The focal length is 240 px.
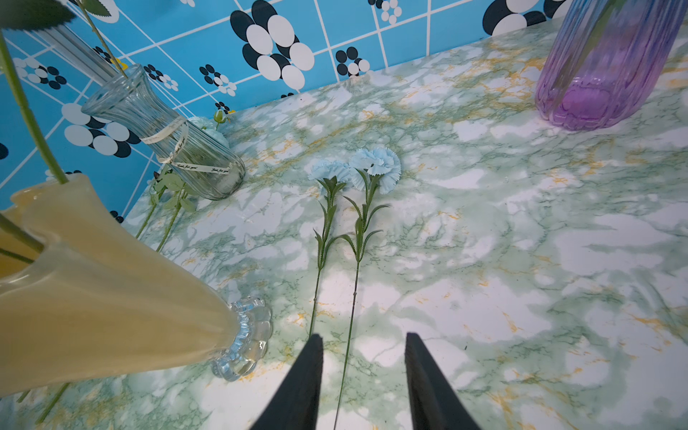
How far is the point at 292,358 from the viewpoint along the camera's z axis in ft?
0.907

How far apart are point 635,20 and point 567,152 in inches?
4.79

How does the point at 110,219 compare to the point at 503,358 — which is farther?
the point at 503,358

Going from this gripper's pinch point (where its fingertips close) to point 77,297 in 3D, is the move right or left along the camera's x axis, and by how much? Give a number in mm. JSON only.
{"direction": "left", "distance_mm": 172}

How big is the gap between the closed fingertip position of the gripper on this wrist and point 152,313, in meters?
0.187

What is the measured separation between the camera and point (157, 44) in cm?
55.8

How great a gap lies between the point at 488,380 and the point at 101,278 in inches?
11.97

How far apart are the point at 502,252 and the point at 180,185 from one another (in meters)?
0.582

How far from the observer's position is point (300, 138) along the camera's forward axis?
49.6cm

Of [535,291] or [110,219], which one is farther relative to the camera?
[535,291]

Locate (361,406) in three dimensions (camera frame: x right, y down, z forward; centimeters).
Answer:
(0.4, 17.6, 23.1)

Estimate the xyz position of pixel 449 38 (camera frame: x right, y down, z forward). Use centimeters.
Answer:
(17.9, -31.2, 46.6)

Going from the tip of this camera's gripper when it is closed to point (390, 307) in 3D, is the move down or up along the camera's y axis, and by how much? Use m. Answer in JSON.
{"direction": "down", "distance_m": 0.050}

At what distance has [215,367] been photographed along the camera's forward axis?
281 millimetres

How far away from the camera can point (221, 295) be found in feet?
1.172

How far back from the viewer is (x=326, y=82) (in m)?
0.574

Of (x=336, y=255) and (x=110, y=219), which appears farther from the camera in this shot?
(x=336, y=255)

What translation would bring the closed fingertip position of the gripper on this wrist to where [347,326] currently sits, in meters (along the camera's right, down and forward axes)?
(-0.012, 0.073, 0.179)

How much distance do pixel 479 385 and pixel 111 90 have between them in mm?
561

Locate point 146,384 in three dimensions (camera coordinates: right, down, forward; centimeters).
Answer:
(-28.4, 21.8, 32.1)

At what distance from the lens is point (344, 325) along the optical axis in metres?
0.275

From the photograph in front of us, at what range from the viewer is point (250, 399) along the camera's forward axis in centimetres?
26.9

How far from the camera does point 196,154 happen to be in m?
0.418

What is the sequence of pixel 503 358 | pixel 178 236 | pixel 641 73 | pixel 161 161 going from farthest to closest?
pixel 178 236, pixel 161 161, pixel 641 73, pixel 503 358

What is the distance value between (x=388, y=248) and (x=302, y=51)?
45.9 cm

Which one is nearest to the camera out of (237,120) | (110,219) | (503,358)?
(110,219)

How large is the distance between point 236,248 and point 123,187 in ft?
1.659
